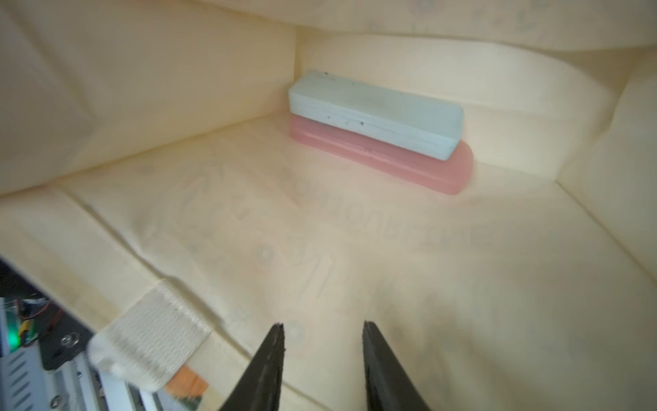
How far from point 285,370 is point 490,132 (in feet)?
0.887

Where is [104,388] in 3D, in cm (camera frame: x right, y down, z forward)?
(-21.7, 17.0, 22.8)

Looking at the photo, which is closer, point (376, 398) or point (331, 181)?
point (376, 398)

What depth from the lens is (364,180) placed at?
23.6 cm

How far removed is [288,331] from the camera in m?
0.155

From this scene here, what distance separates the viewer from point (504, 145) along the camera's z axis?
0.775 feet

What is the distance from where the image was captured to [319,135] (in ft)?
0.843

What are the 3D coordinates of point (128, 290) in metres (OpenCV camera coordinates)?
(-0.120, 0.049, 0.141)

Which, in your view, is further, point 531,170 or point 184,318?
point 531,170

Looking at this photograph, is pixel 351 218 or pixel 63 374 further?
pixel 63 374

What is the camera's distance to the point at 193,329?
5.34 inches

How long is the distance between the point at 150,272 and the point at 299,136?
184 mm

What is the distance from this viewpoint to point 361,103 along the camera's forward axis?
0.779 feet

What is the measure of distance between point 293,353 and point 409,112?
0.217 m

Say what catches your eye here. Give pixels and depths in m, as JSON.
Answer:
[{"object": "pale blue pencil case", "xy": [373, 112], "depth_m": 0.229}, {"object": "pink pencil case", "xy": [391, 166], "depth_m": 0.237}]

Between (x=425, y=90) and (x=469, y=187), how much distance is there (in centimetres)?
10.3

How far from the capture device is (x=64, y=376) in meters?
0.233

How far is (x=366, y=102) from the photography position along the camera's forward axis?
0.238 m
